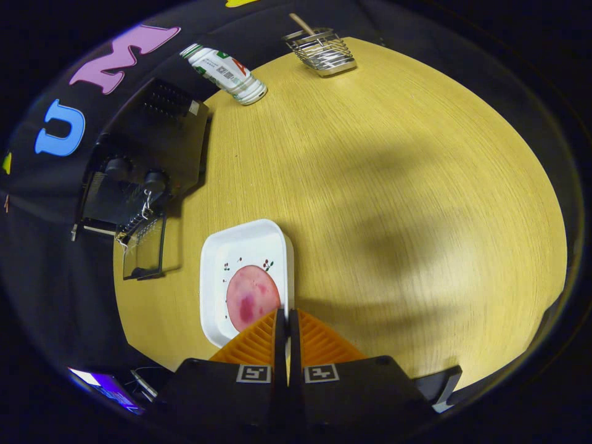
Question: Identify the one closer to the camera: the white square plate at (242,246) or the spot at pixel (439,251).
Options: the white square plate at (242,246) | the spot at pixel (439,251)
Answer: the spot at pixel (439,251)

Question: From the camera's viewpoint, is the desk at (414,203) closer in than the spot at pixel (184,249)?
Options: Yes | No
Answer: Yes

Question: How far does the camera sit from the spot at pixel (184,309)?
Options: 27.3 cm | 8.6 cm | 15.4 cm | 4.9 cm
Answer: 27.3 cm

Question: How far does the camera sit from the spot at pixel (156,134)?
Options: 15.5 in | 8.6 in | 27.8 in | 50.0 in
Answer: 8.6 in

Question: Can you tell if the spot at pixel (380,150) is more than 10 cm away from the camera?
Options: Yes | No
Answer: Yes

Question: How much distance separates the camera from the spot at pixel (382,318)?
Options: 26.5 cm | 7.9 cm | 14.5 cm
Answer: 14.5 cm

